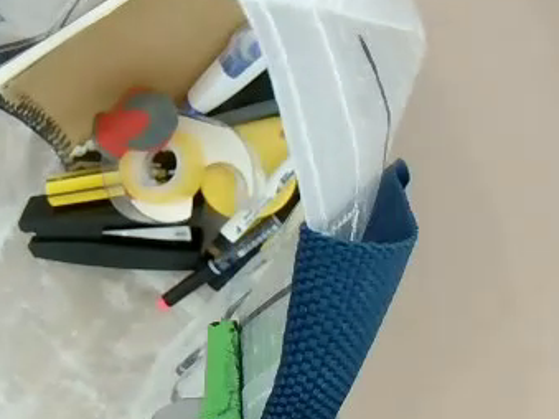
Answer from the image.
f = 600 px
Prompt: does the surface at column 462, row 304 sit further than 90 cm away from the lens
(yes/no)
Response: No.

Prompt: The surface at column 480, row 99 further away than the surface at column 432, row 375? (yes/no)
Response: No.

Prompt: How far do you reckon the surface at column 493, row 9 is from the surface at column 493, row 178 in centimetres?
Response: 11.8 cm.

Prompt: Range to the surface at column 493, row 9 in centimetres?
Response: 37.4 cm.

Prompt: What's the distance from my viewpoint to the surface at column 493, row 178 in centimetres?
Response: 40.9 cm.

Prompt: Camera distance of the surface at column 394, row 340 in centimetres?
Response: 44.5 cm.

Prompt: What's the range from the camera to the surface at column 409, row 365 in centimetres?
Response: 45.3 cm.

